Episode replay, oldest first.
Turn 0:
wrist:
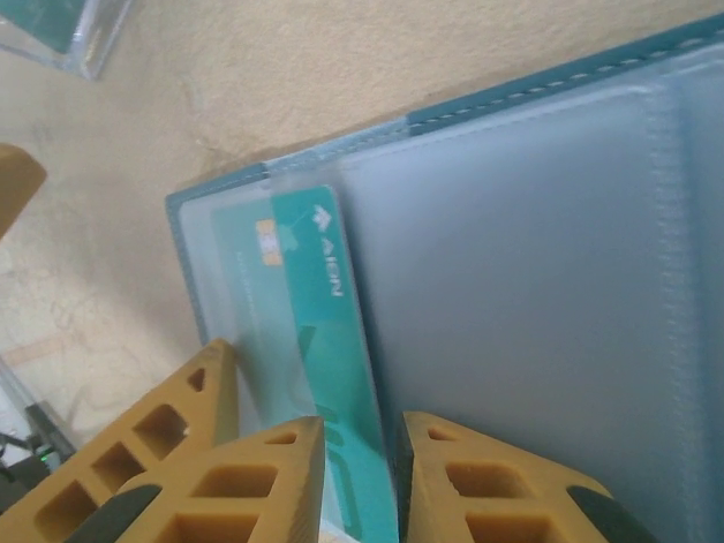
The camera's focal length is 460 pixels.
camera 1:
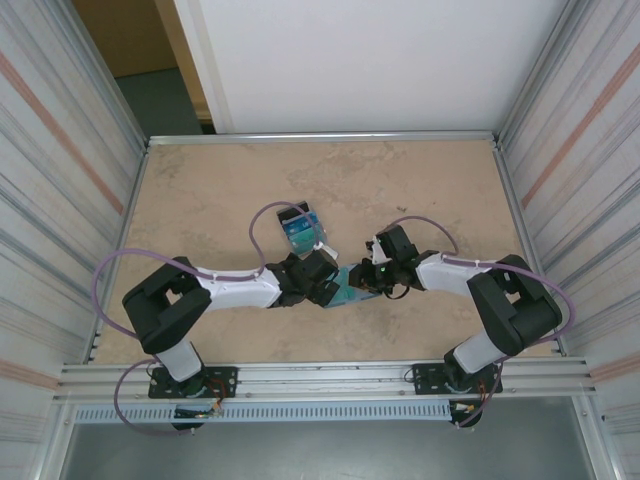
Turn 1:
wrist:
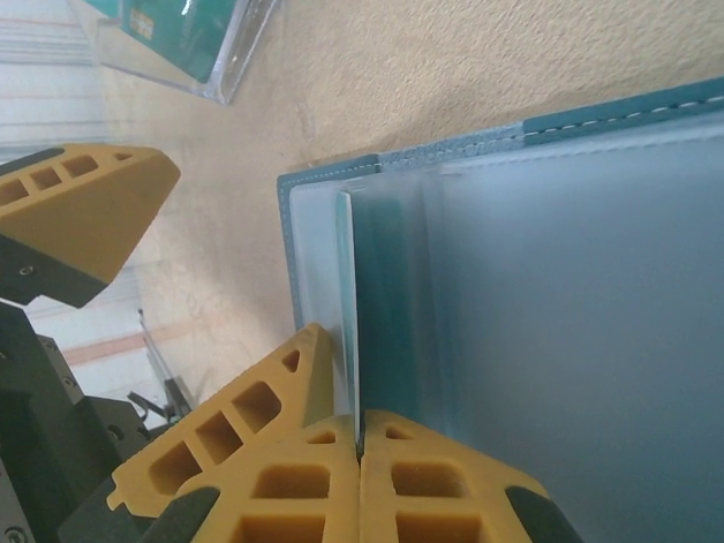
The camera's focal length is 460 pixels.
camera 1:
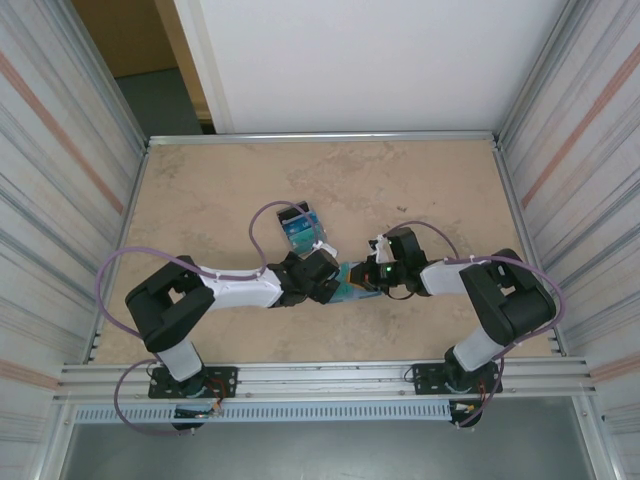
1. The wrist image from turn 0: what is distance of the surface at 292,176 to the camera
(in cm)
Approx. 10.8 cm
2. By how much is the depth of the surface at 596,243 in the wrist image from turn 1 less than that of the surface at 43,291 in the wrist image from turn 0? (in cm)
24.6 cm
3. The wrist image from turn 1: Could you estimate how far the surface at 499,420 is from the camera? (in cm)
Approx. 9.6 cm
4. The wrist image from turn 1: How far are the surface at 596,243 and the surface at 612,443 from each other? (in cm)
Approx. 3.4 cm
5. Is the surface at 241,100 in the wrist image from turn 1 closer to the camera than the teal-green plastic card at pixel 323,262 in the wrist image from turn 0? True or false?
False
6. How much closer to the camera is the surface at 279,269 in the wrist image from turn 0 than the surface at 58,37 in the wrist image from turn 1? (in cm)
46.5 cm
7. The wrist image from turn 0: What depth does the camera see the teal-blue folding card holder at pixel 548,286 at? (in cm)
Approx. 7.4 cm
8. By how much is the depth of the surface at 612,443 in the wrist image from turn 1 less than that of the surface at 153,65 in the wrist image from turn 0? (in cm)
6.6 cm
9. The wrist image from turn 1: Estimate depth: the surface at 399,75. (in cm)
Approx. 10.0 cm
